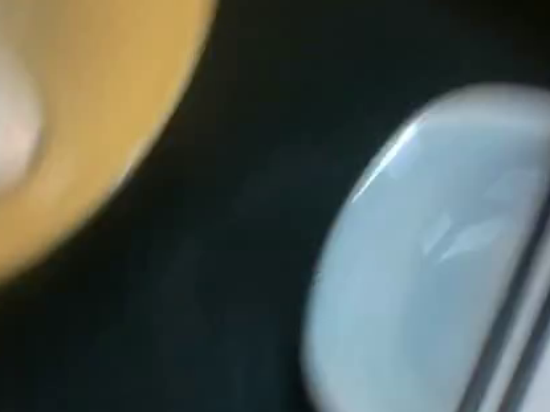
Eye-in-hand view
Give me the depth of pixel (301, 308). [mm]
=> 354 millimeters.
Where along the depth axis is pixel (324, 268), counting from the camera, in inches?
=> 13.2 inches, roughly.
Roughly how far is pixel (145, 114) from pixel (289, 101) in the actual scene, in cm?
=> About 9.2 centimeters.
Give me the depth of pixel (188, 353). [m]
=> Depth: 0.350 meters.
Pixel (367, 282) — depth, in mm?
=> That's 342 millimeters.
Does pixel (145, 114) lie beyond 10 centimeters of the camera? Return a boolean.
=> True
